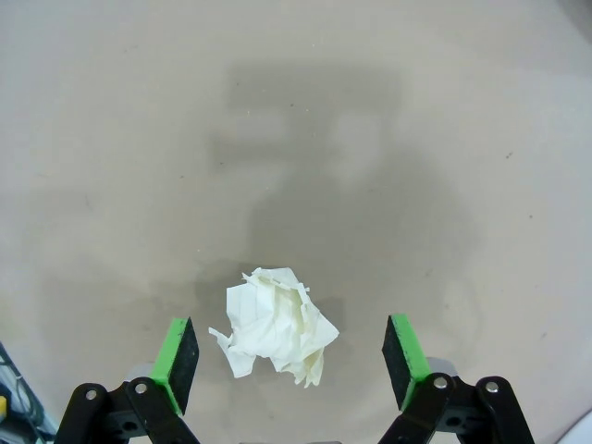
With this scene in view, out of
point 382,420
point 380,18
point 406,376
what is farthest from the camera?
point 382,420

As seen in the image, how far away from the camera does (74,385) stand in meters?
0.19

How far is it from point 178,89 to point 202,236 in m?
0.07

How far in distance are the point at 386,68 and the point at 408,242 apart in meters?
0.08

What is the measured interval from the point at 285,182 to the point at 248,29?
0.242ft

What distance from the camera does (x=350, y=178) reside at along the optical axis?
15.0 cm

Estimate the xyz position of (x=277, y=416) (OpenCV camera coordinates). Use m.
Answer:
(-0.013, 0.117, 0.189)

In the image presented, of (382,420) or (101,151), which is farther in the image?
(382,420)

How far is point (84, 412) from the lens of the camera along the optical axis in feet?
0.24

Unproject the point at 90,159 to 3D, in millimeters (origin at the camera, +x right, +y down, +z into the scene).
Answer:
(-106, -36, 148)

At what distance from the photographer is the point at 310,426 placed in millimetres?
191

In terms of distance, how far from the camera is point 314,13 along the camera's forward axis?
130 mm

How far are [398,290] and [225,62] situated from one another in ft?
0.46

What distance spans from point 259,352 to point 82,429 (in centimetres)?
7.8

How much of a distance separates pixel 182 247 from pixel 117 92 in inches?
3.33

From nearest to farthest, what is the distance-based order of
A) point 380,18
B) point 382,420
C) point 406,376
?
1. point 406,376
2. point 380,18
3. point 382,420

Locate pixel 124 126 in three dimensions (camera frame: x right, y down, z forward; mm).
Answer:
(-84, -50, 144)

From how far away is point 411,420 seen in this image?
7.4cm

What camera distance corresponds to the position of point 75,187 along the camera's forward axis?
0.496 ft

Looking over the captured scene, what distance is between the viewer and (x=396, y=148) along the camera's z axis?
0.480 ft

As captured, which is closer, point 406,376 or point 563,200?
point 406,376

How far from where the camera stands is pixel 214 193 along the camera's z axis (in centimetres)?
15.2

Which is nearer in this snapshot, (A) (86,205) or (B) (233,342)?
(B) (233,342)
